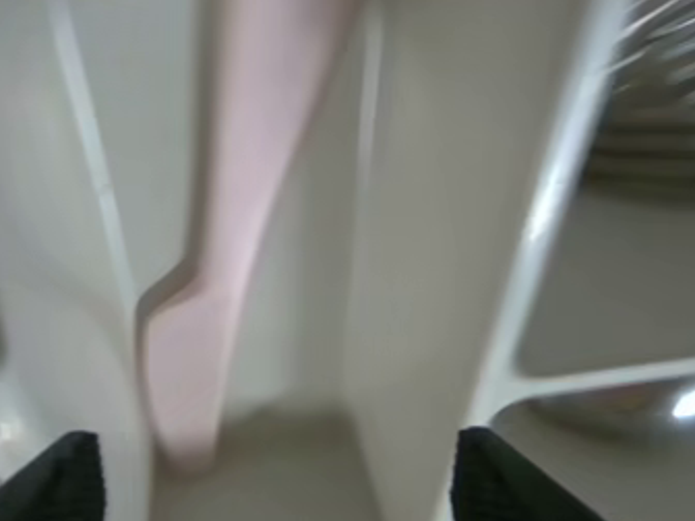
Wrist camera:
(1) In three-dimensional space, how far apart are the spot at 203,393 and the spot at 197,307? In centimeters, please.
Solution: 3.6
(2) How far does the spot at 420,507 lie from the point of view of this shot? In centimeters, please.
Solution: 16.8
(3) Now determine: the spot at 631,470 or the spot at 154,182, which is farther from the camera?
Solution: spot at 631,470
